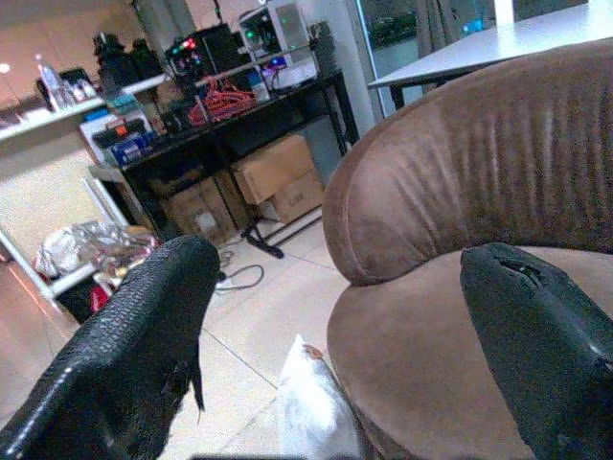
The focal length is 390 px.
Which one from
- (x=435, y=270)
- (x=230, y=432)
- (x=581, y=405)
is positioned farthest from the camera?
(x=230, y=432)

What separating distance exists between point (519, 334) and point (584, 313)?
0.015 meters

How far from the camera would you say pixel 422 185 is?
0.867 metres

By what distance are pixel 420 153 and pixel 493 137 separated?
0.152 m

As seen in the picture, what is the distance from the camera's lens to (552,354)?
0.220 ft

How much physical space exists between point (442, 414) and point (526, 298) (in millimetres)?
564

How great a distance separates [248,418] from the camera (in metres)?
1.156

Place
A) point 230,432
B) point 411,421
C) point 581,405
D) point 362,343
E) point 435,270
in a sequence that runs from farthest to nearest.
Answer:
point 230,432 > point 435,270 > point 362,343 > point 411,421 > point 581,405

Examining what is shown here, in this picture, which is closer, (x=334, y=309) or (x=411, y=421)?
(x=411, y=421)

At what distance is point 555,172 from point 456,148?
19.6 centimetres

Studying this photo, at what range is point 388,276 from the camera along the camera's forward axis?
87.9cm

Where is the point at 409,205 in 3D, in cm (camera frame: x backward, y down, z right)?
(-86.8, -5.1, 22.2)

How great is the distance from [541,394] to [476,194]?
0.847m

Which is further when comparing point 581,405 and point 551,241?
point 551,241

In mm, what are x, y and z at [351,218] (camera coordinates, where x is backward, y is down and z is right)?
(-847, -23, 90)

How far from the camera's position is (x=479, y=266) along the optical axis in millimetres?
93

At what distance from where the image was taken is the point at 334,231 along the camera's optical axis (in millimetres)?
866

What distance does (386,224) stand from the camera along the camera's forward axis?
0.857 m

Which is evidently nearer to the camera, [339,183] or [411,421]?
[411,421]

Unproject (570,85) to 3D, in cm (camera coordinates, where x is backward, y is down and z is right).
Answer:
(-72.8, -26.9, 49.1)

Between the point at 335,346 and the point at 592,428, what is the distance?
74.7 centimetres

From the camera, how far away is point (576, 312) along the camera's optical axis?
6.5cm

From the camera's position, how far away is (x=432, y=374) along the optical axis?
607mm
